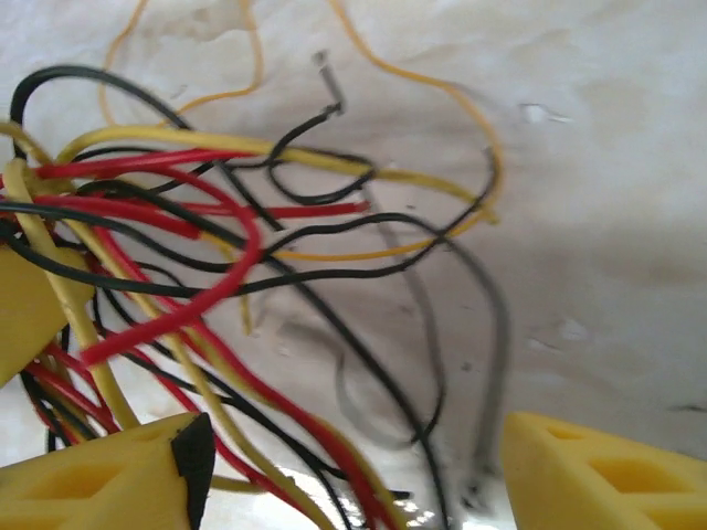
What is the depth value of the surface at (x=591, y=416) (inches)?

4.9 inches.

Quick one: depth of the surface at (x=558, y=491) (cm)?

6.8 centimetres.

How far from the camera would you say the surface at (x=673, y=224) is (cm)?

12.5 centimetres.

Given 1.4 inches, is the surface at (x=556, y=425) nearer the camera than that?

No.

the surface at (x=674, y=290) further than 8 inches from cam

No.

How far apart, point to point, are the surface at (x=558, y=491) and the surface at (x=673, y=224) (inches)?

3.8 inches.

